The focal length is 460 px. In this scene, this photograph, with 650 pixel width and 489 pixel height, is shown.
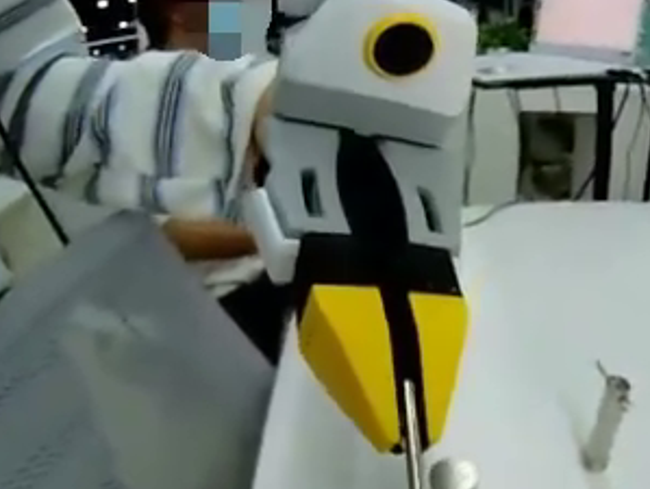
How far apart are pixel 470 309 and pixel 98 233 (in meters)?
0.29

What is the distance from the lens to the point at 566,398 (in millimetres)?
256

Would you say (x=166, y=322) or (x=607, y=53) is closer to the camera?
(x=166, y=322)

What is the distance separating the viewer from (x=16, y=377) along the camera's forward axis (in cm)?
19.1

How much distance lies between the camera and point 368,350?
0.396ft

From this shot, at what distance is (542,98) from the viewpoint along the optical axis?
69.05 inches

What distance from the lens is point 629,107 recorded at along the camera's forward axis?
1.62m

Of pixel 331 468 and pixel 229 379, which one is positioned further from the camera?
pixel 229 379

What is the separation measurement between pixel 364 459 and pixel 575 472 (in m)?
0.12

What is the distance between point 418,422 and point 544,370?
0.21 meters

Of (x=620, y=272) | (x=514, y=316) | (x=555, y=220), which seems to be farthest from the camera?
(x=555, y=220)

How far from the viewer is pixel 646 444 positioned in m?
0.20

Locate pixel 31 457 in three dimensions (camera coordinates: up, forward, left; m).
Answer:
(-0.092, 0.176, 0.151)

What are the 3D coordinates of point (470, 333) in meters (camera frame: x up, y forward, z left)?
(-0.067, 0.335, -0.111)

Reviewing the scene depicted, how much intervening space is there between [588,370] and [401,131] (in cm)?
21.8

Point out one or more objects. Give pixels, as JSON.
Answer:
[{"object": "rod", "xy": [411, 464]}]

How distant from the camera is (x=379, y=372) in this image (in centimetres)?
11.8

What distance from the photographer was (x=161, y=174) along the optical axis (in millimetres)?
287
